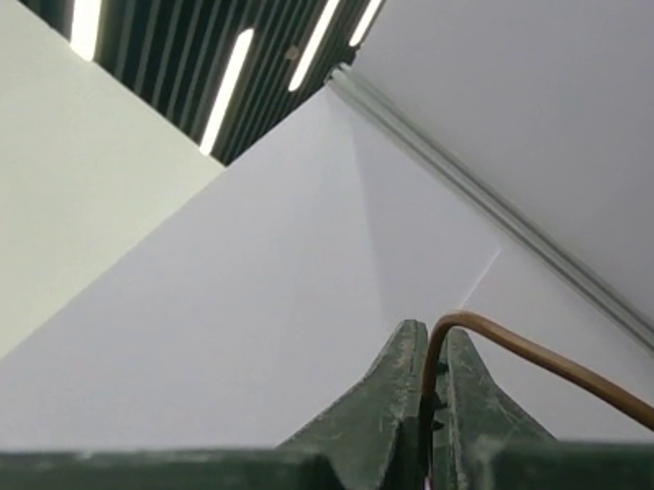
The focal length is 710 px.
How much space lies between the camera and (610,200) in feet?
3.089

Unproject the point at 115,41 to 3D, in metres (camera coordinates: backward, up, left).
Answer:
(-3.498, 0.948, 0.964)

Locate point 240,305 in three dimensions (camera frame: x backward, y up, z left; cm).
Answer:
(-92.2, -7.7, 10.5)

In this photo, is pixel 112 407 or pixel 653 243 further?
pixel 653 243

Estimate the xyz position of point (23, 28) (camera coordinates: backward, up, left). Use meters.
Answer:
(-1.151, 0.326, 0.449)

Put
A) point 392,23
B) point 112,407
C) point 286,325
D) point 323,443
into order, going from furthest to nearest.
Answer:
point 392,23 → point 286,325 → point 112,407 → point 323,443

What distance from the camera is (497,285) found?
1020 mm

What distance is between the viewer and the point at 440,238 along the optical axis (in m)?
1.043

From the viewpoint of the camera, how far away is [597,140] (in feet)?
2.952

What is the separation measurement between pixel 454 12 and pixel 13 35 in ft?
2.184

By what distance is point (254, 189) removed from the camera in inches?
40.40

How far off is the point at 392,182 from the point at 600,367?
0.418m

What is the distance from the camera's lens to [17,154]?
104.5 cm

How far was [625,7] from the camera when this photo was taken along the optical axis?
0.778 metres

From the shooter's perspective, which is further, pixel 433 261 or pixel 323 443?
pixel 433 261

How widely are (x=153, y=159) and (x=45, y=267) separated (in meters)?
0.217

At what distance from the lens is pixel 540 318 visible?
101.1cm

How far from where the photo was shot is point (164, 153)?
1091 mm

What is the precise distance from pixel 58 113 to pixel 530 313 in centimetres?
74.3

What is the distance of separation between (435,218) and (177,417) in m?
0.464

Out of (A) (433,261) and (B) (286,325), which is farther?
(A) (433,261)

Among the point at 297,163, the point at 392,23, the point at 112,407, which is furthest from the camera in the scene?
the point at 297,163

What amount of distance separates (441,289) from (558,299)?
19.3cm
